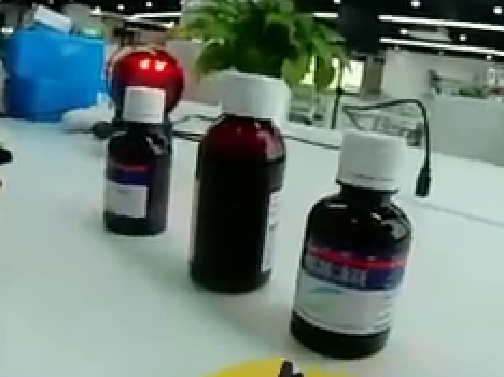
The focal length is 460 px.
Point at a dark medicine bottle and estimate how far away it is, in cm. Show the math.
Location: (358, 240)
Edge pixels: (304, 237), (408, 254)
Apparent size = √((408 − 304)² + (254 − 237)²) = 105 px
Real size ≈ 4.4 cm
Depth = focal length × real size / apparent size = 460 × 4.4 / 105 = 19.3 cm
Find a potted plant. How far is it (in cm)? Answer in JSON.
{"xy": [268, 37], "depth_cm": 92.8}
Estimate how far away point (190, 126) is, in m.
0.92
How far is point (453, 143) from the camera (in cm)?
121.5
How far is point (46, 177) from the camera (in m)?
0.39
